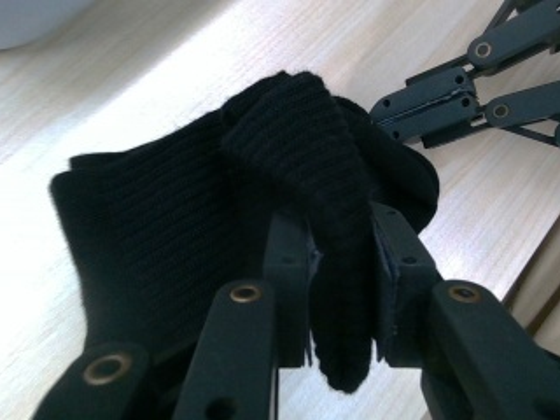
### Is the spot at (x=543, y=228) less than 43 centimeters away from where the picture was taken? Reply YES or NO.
YES

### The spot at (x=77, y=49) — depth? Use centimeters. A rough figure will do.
Estimated at 14 centimeters.

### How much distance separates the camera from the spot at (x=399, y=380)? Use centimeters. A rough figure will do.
Close to 17 centimeters.

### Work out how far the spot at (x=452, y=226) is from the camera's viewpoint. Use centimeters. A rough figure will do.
Approximately 17 centimeters.

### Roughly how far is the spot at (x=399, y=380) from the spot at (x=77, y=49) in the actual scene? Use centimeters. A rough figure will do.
approx 19 centimeters

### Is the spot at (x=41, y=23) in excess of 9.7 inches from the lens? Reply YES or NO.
NO

